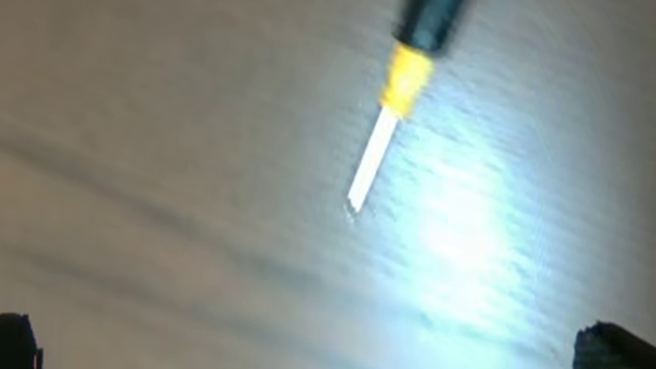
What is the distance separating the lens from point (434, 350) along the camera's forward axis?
9.83 inches

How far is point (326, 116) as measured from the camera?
211mm

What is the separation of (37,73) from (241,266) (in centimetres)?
11.8

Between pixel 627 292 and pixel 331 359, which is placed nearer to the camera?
pixel 627 292

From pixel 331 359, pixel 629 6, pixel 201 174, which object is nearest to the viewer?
pixel 629 6

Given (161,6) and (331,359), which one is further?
(331,359)

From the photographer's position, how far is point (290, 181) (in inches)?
9.02

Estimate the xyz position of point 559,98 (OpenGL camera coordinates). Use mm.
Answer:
(73, 27, -187)

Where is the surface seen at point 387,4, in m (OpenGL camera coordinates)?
(0.019, 0.058, -0.186)

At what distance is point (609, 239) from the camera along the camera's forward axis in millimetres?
206

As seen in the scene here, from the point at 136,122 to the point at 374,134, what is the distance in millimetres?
98

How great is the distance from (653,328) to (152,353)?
224mm

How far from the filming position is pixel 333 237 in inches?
9.29

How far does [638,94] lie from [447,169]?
64 millimetres

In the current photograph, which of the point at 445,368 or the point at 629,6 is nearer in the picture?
the point at 629,6

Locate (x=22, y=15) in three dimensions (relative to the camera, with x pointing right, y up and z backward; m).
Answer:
(-0.122, 0.067, -0.225)

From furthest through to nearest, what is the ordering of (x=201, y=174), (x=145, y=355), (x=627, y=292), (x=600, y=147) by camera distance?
1. (x=145, y=355)
2. (x=201, y=174)
3. (x=627, y=292)
4. (x=600, y=147)

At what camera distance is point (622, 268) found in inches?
8.27

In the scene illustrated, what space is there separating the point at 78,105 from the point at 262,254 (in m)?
0.099

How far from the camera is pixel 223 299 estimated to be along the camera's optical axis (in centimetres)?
26.9

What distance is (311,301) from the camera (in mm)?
255

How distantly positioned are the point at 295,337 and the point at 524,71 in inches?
6.03

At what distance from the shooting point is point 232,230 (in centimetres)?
24.8
